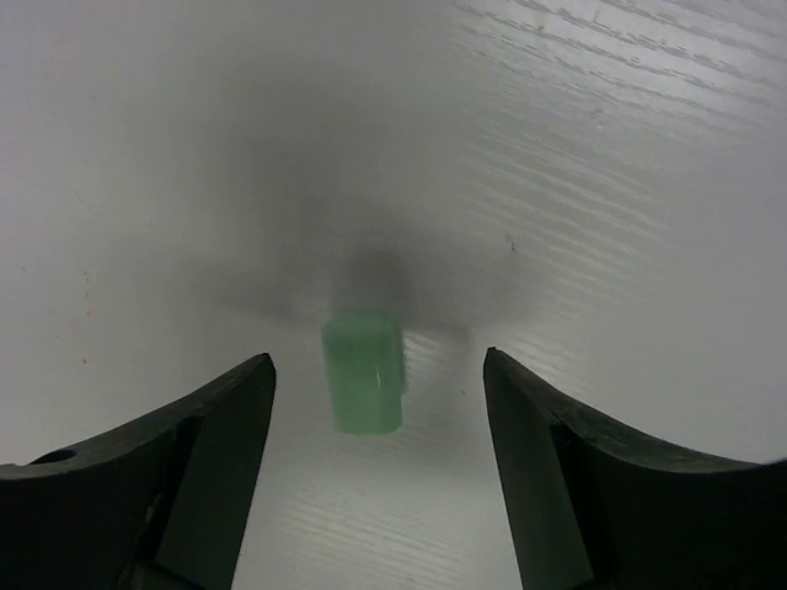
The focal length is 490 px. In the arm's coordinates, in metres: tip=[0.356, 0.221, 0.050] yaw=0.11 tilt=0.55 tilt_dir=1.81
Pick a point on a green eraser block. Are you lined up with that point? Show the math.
Green eraser block: pixel (362, 341)
Where the gripper would land: (382, 346)
Offset right in the image ≈ -0.006 m
Offset up in the image ≈ 0.002 m
Image right, in the arm's axes = (cos(yaw), sin(yaw)) = (cos(0.11), sin(0.11)) = (0.994, 0.110)
Image up, in the arm's axes = (-sin(yaw), cos(yaw)) = (-0.110, 0.994)
Move = offset right × image right + offset up × image up = -0.006 × (0.994, 0.110) + 0.002 × (-0.110, 0.994) = (-0.006, 0.001) m
Target = tip + move = (0.356, 0.221) + (-0.006, 0.001) = (0.350, 0.222) m
Length of the move = √((-0.006)² + 0.001²) = 0.006 m
Lined up (within 0.02 m)? 0.006 < 0.02, so yes
